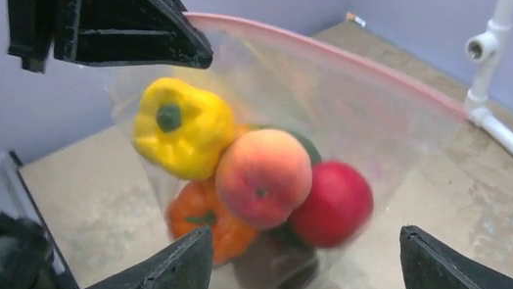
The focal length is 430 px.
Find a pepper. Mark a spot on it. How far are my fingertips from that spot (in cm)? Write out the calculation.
Where the fingertips would meet: pixel (306, 235), depth ≈ 14.8 cm
Pepper: pixel (184, 120), depth ≈ 30.4 cm
Forward = object depth - fingertip depth = 30.4 - 14.8 = 15.6 cm
Right of the fingertips ≈ -9.0 cm
Down from the fingertips ≈ -5.4 cm
Total distance = √(forward² + right² + down²) = √(15.6² + (-9.0)² + (-5.4)²) = 18.8 cm
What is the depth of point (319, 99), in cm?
30.1
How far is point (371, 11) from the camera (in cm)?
93.9
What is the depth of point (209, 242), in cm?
14.3
